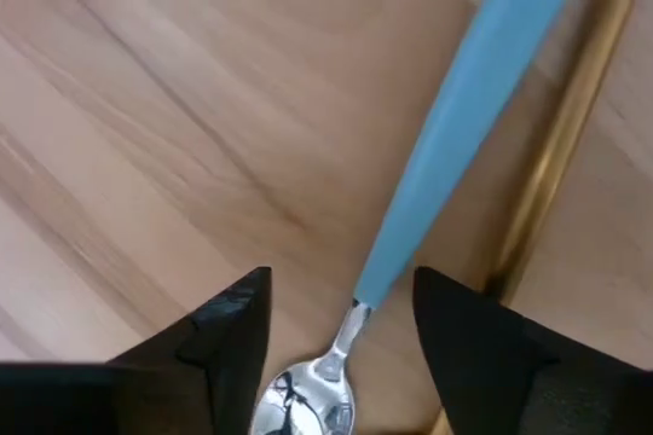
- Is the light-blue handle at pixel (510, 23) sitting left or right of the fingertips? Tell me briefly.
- Relative to the gripper, the light-blue handle at pixel (510, 23) is on the right.
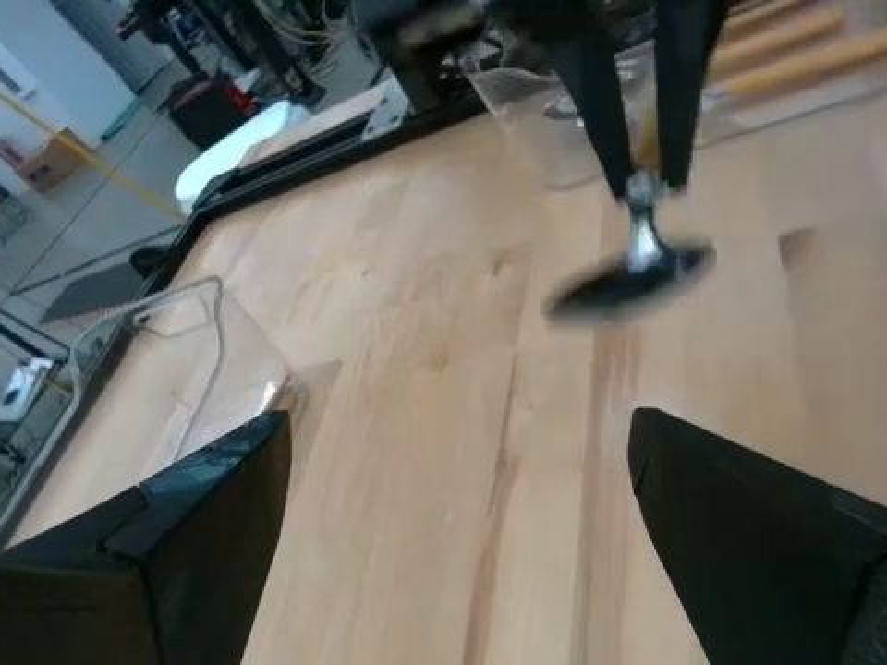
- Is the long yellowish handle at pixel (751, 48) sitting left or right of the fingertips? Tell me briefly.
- Relative to the gripper, the long yellowish handle at pixel (751, 48) is on the right.
